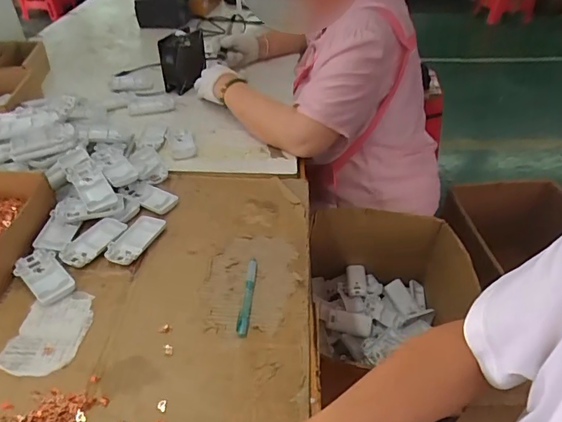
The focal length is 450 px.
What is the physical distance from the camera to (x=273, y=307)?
1.845 ft

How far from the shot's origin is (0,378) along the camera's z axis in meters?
0.478

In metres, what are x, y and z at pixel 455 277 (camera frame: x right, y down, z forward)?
(0.361, 0.136, 0.927)

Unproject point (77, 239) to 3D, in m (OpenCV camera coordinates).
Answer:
(-0.283, 0.040, 0.624)

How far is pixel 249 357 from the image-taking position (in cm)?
50.4

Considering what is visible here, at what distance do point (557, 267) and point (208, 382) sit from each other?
348mm

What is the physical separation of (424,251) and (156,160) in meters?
0.564

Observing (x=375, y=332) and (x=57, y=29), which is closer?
(x=375, y=332)

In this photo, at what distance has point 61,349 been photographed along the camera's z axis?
506mm

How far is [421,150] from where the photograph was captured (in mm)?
943

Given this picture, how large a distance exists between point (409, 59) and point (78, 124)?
61.1 centimetres

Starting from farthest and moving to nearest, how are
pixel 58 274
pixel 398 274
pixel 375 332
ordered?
pixel 398 274 → pixel 375 332 → pixel 58 274

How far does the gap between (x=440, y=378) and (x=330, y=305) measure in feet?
1.623

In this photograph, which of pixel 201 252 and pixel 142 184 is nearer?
pixel 201 252

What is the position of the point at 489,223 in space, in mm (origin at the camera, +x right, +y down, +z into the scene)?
(660, 41, 1418)

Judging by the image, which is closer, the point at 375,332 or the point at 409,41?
the point at 409,41

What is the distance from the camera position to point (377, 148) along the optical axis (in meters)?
0.900

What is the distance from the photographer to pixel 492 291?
41.7 cm

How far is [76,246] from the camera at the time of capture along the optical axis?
61.9 cm

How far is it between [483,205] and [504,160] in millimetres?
571

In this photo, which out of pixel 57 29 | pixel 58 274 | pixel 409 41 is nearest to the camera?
pixel 58 274

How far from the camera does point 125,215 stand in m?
0.663

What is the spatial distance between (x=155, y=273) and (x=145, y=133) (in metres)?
0.343
